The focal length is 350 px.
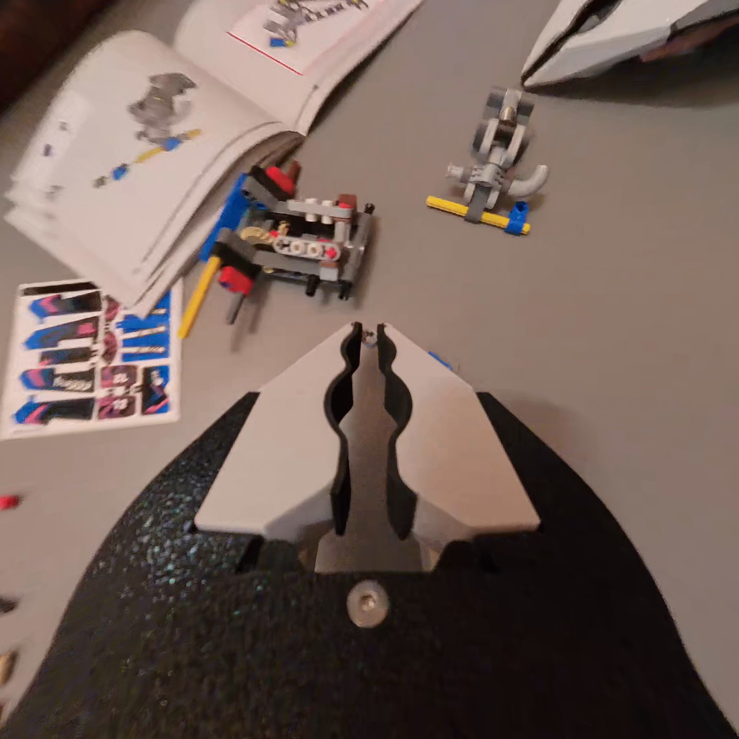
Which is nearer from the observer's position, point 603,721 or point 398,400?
point 603,721

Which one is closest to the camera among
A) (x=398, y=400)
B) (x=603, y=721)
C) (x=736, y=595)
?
(x=603, y=721)

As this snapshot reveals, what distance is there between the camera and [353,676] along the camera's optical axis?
0.144ft

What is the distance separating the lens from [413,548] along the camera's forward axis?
153mm

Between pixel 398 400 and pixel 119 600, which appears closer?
pixel 119 600

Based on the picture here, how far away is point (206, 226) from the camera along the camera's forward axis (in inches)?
7.03

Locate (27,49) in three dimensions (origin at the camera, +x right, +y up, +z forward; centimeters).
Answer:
(-19.7, 18.4, 19.9)

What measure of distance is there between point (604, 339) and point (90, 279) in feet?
0.867

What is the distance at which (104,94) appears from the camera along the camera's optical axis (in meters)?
0.180

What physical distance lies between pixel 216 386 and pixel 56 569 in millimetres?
102

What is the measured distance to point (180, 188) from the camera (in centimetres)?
17.3

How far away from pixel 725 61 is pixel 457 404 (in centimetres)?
29.6

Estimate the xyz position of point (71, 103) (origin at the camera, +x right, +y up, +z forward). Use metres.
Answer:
(-0.156, 0.140, 0.182)

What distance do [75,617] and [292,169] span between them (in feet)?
0.661

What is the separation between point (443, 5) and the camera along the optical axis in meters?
0.220

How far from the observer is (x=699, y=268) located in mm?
179

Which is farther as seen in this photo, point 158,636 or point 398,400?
point 398,400

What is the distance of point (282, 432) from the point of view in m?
0.084

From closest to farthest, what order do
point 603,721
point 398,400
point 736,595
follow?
point 603,721, point 398,400, point 736,595

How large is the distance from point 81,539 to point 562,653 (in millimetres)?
192

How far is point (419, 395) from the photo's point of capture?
96mm

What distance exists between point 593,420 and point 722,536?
0.070 metres

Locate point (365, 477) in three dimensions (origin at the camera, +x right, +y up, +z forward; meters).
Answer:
(-0.002, -0.049, 0.160)
